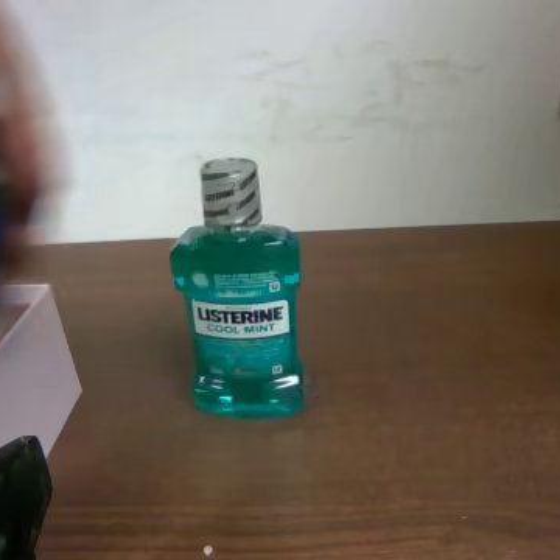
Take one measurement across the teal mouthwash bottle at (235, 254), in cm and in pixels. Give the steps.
Real size ≈ 17.3 cm
Opposite edges: (232, 159), (241, 415)
Size in pixels = sqrt((241 - 232)^2 + (415 - 159)^2) = 256 px
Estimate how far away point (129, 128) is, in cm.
56.9
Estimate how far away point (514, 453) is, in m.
0.317
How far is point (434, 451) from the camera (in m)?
0.320
